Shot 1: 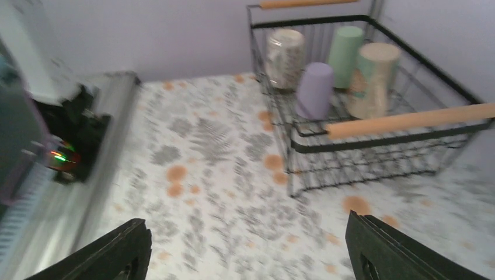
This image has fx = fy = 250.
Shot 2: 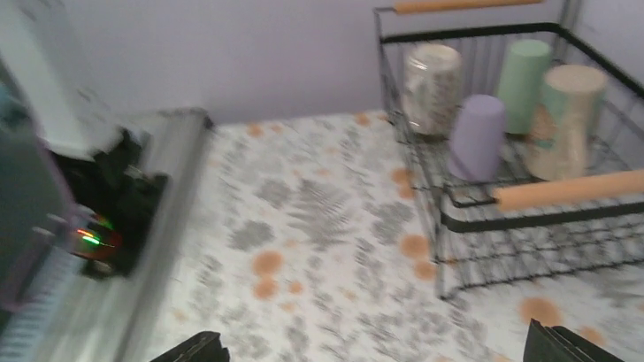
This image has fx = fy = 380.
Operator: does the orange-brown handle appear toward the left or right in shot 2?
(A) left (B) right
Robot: (B) right
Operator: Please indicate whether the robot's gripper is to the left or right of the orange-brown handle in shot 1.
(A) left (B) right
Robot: (A) left
